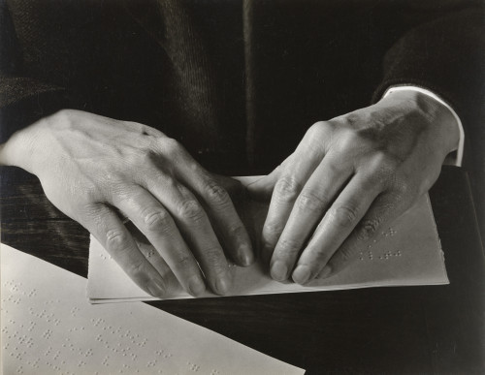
[request] Depth of the braille page at (368, 267) from the viewer? In cm, please. Round it.
[reply] 42 cm
